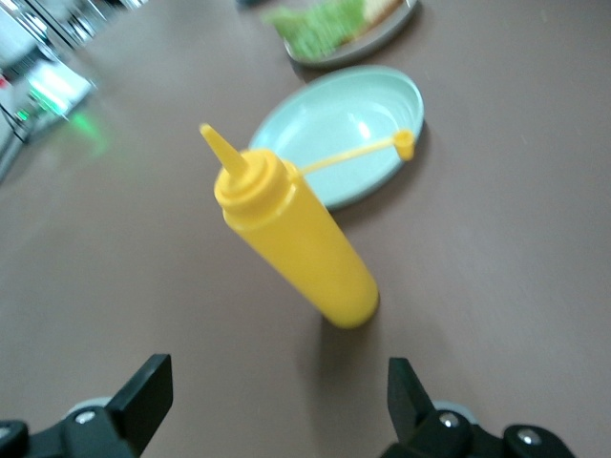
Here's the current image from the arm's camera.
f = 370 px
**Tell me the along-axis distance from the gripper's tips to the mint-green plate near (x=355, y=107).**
around 27.7 centimetres

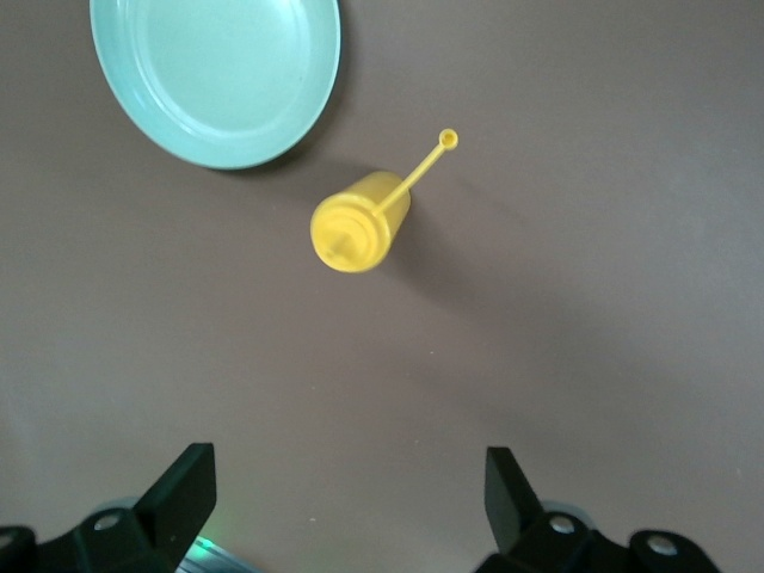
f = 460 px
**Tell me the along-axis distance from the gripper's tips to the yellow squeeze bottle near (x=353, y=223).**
around 10.4 centimetres

